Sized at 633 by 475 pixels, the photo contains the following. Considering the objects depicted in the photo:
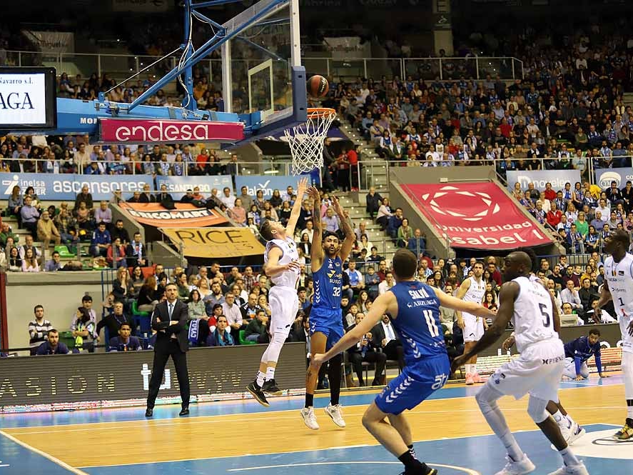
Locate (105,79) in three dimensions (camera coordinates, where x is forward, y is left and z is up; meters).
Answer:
(30.82, 6.62, 4.95)

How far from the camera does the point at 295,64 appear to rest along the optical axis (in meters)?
12.7

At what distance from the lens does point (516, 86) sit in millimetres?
36424

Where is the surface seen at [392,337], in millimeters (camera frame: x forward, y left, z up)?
(19120, -1492, -1952)

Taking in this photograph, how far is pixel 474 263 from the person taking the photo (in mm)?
21139

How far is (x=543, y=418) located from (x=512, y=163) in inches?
971

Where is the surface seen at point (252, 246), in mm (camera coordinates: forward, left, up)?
(24699, 1599, -216)

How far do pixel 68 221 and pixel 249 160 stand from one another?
8.59 metres

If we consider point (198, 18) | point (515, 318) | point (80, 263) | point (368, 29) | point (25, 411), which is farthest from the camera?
point (368, 29)

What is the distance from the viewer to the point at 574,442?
10.2 meters

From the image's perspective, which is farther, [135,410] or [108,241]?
[108,241]

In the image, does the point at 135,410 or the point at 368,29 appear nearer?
the point at 135,410

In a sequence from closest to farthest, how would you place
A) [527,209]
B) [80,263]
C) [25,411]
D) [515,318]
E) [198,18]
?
[515,318] → [198,18] → [25,411] → [80,263] → [527,209]

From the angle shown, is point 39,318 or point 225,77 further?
point 39,318

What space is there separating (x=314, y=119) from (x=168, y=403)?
5.70m

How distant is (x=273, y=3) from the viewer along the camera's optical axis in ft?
42.8

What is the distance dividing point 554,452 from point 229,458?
326cm

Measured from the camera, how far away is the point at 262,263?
24.8 meters

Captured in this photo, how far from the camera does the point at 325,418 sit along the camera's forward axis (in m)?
13.4

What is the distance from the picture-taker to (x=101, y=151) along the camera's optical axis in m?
27.4

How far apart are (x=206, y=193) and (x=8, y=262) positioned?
7.06 meters

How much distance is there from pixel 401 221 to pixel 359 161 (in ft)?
11.9

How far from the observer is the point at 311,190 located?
12034 millimetres
